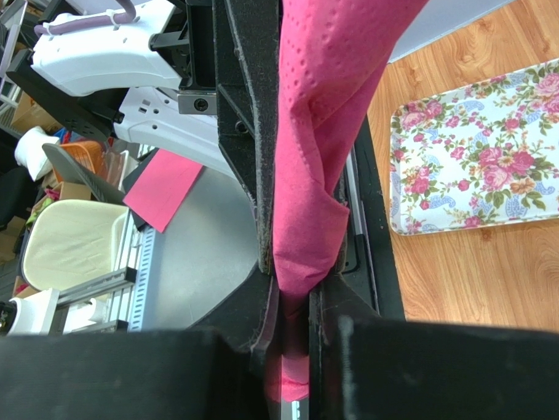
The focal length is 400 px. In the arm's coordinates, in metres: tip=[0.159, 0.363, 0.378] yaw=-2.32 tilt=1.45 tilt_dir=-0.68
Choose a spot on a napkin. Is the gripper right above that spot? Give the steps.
Napkin: at (321, 110)
Where the gripper would land: (477, 381)
Error right in the picture ≈ 0.041 m (as if seen from straight overhead; perspective puts the point's pixel left of the landing spot)
Error up in the picture ≈ 0.008 m
Picture right, in the arm's axes = (cos(yaw), sin(yaw)) = (cos(-2.32), sin(-2.32)) = (-0.681, -0.732)
Picture up, in the arm's axes = (-sin(yaw), cos(yaw)) = (0.732, -0.681)
Move = error right × picture right + error up × picture up = 0.041 × (-0.681, -0.732) + 0.008 × (0.732, -0.681) = (-0.022, -0.035) m
New position = tip + move = (0.159, 0.363) + (-0.022, -0.035) = (0.137, 0.328) m
Length of the move = √((-0.022)² + (-0.035)²) = 0.041 m
Lined up (within 0.02 m)? 0.041 ≥ 0.02, so no
